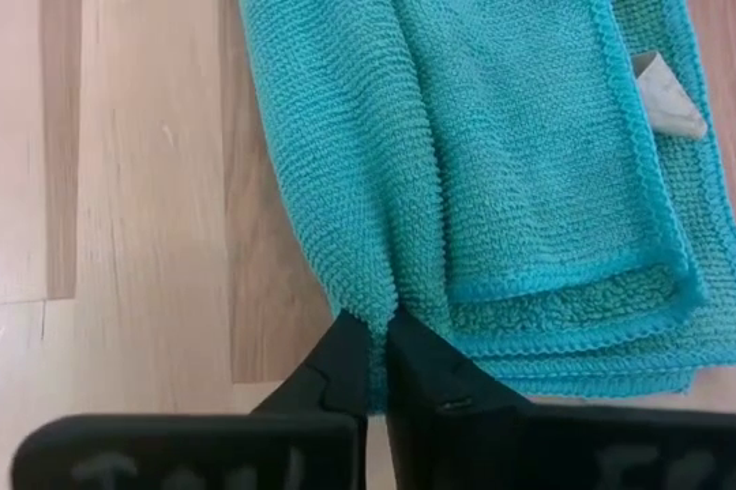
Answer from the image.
Q: Whats the length of the small white tag
Report lengths in mm.
A: Roughly 24 mm at its longest.
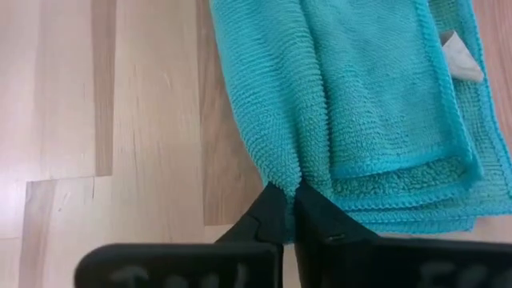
Q: Whats the length of the white tag
Report lengths in mm.
A: Roughly 25 mm at its longest.
